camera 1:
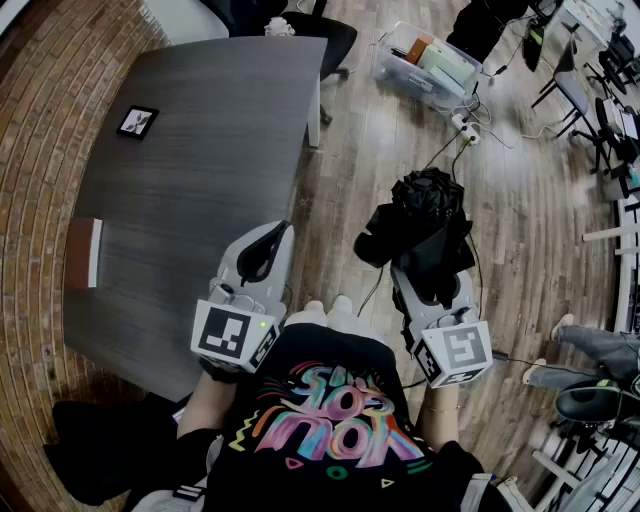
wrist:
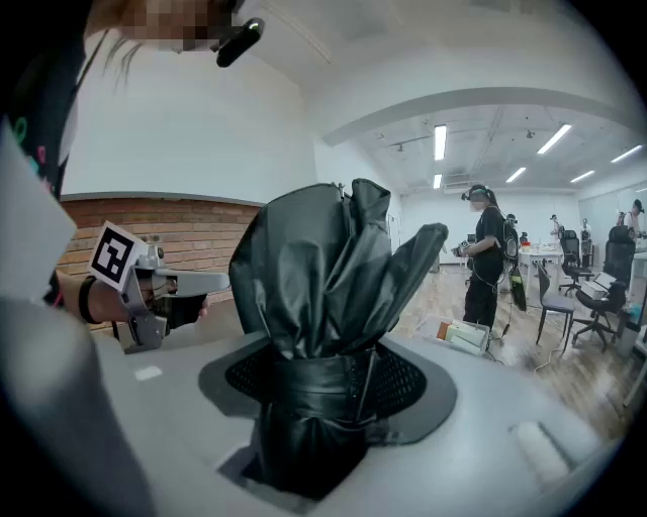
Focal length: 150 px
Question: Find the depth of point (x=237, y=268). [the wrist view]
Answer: 0.3 feet.

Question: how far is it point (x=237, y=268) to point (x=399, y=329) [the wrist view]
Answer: 6.7 feet.

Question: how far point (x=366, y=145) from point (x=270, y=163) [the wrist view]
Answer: 8.9 feet.

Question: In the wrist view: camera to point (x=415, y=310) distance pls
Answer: 6.7 feet.

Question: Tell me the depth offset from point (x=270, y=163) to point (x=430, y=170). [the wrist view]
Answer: 8.2 feet.

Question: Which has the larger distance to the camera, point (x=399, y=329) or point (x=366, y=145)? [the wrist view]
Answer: Point (x=366, y=145).

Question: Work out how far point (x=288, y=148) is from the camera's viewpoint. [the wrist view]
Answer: 3.9 feet.

